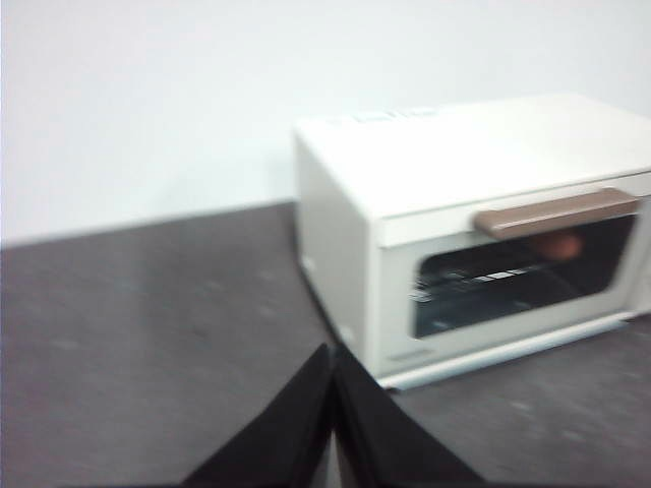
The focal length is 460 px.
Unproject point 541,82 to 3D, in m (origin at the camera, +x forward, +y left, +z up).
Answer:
(0.812, -0.363, 0.283)

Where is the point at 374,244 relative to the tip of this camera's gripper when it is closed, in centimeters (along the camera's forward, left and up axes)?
(20.6, -2.9, 3.0)

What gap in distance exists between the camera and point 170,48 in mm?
602

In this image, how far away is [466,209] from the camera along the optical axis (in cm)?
33.9

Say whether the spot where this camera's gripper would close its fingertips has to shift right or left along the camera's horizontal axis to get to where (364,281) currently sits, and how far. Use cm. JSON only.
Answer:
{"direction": "right", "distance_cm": 2.3}

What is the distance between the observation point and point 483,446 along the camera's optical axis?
0.39 meters

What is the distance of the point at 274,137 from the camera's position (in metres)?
0.71

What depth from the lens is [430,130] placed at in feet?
1.51

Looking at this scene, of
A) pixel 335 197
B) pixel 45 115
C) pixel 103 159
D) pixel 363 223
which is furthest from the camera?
pixel 103 159

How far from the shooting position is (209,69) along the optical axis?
62.9cm

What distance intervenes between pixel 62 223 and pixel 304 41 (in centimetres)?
43.3

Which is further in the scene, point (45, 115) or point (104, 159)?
point (104, 159)

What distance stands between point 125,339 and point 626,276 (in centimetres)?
51.9

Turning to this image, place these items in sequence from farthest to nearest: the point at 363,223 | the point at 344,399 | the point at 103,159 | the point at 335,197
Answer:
the point at 103,159, the point at 335,197, the point at 363,223, the point at 344,399

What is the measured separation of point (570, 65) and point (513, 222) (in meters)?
0.63

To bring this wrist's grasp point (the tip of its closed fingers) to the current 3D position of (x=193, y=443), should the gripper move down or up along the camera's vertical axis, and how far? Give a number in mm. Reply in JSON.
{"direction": "down", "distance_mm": 139}

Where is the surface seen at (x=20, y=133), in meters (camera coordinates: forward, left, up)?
(0.594, 0.401, 0.143)

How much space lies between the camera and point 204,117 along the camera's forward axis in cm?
65.9

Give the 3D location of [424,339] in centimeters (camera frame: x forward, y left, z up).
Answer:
(40.5, -8.0, -8.3)

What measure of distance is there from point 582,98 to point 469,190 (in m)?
0.32

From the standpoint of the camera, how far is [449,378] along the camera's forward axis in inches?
17.96

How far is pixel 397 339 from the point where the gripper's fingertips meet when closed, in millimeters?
280

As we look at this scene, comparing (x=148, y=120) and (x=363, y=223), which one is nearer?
(x=363, y=223)

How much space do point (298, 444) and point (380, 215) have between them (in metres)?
0.25

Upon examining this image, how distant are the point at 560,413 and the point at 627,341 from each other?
0.14 metres

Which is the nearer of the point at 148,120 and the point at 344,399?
the point at 344,399

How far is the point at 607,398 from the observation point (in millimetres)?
436
